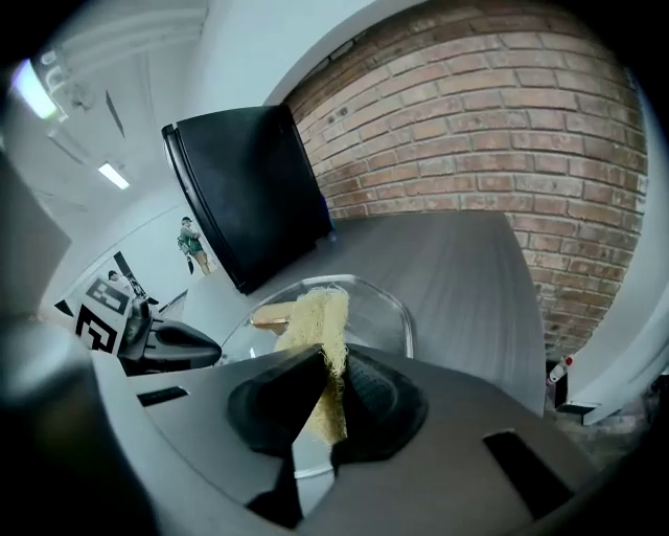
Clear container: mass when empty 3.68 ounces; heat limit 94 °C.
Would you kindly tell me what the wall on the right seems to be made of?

It seems to be made of reddish-brown bricks.

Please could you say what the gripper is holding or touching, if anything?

It appears to be holding a pale yellow, rough-textured piece of material.

Quick check: how far is point (388, 204) from the yellow scourer @ (314, 314)? Give it in centimeters. Use a full sentence.

A straight line from point (388, 204) to the yellow scourer @ (314, 314) would be 60.2 cm long.

Which object has the greater depth, point (371, 341) or point (392, 260)? Use a full sentence.

Given point (371, 341) and point (392, 260), the farther one from the lens is point (392, 260).

which one is more distant point (307, 304) or point (418, 208)
Use a full sentence.

Between point (418, 208) and point (307, 304), the one that lies farther from the camera is point (418, 208).

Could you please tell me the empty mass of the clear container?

3.68 ounces.

How far away does the yellow scourer @ (314, 314) sit from the point where this was shot? Give it in centimeters. Use a full sentence.

The yellow scourer @ (314, 314) lies at roughly 12.0 cm from the camera.

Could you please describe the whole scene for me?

A wrist or gripper camera looks over a grey table, where black gripper fingers are around a pale yellow, rough-textured item by a clear container. A large black box-like object stands further back on the table, with a brick wall behind it. To the left there is a bright room with ceiling lights, a standing person and part of another device with black-and-white square markers.

